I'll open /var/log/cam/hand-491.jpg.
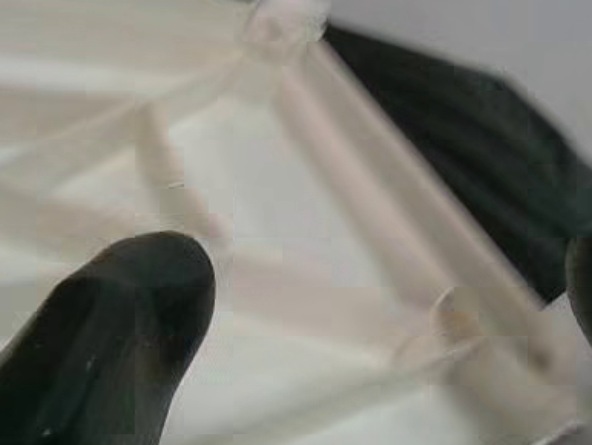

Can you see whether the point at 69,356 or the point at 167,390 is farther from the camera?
The point at 167,390 lies farther out.

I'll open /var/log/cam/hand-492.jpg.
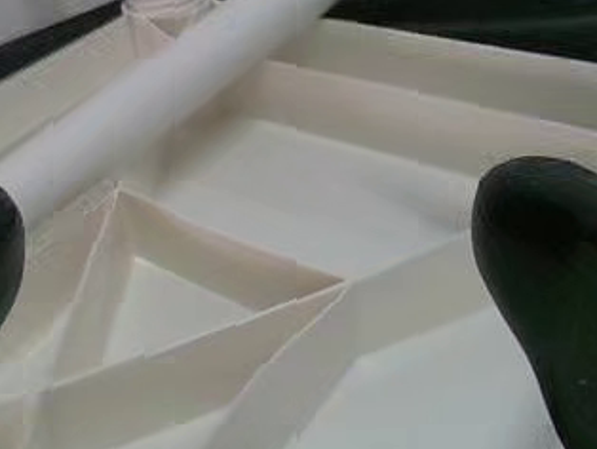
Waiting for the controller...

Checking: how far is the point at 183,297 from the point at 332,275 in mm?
Looks like 58 mm.

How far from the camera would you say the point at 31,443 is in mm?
It's roughly 236 mm from the lens.

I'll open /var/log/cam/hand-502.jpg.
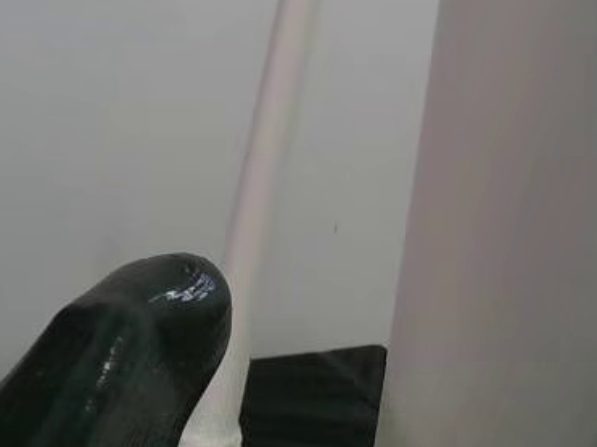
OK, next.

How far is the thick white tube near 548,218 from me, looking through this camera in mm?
66 mm or so.

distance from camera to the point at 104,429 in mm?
The point at 104,429 sits about 63 mm away.

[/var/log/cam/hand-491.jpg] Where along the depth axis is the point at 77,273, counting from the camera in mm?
The depth is 81 mm.

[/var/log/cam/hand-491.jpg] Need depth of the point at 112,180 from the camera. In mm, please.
The point at 112,180 sits about 263 mm away.

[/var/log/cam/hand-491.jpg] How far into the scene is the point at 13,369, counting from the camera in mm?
Depth: 64 mm.

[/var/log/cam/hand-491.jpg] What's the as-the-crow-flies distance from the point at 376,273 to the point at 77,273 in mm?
The distance is about 236 mm.

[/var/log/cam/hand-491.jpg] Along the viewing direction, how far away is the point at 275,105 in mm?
It's about 386 mm away.

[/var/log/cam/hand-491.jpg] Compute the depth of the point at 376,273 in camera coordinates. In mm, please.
Approximately 307 mm.

